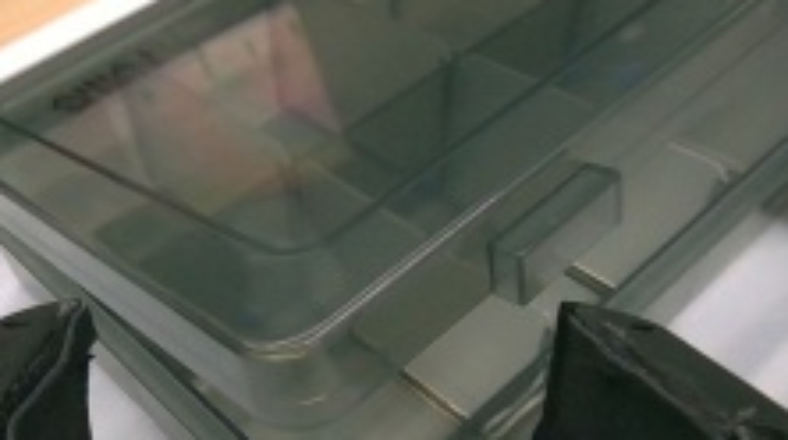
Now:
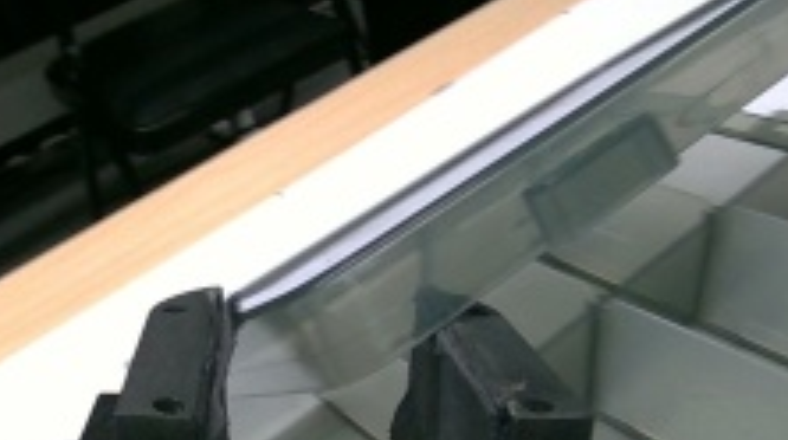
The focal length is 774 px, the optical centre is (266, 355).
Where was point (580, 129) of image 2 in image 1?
moved
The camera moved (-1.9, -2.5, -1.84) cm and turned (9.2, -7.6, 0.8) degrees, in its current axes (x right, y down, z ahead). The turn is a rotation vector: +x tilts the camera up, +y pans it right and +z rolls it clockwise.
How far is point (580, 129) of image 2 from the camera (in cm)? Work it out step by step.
Same point in image 1: it moved, so can't triangulate
Depth ≈ 8.7 cm
